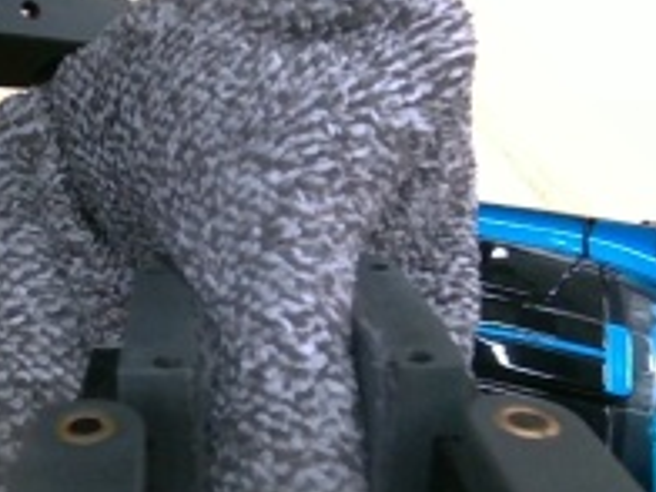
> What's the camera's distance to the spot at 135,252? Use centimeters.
Roughly 8.9 centimeters.
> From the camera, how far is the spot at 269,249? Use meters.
Roughly 0.080 meters.
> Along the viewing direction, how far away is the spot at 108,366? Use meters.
Roughly 0.077 meters.
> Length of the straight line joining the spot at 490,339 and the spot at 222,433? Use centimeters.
Roughly 5.2 centimeters.
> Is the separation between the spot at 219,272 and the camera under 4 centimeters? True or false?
False.
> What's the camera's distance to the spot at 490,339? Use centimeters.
Roughly 11.3 centimeters.
